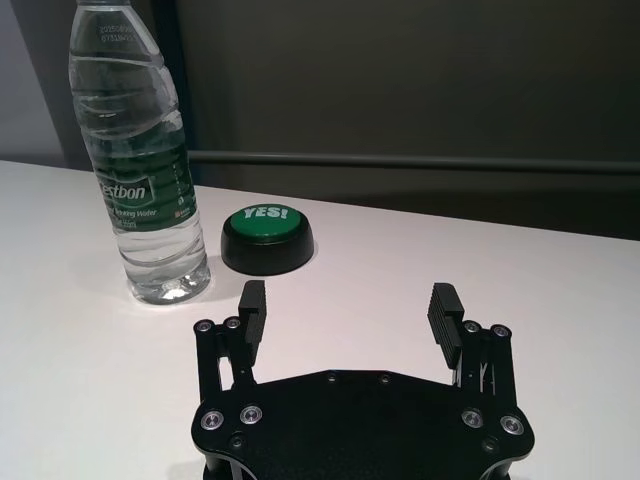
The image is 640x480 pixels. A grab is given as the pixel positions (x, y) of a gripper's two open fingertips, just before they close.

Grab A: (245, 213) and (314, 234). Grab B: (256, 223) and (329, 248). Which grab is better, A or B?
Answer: B

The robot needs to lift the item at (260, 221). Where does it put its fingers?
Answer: [[217, 244], [306, 261]]

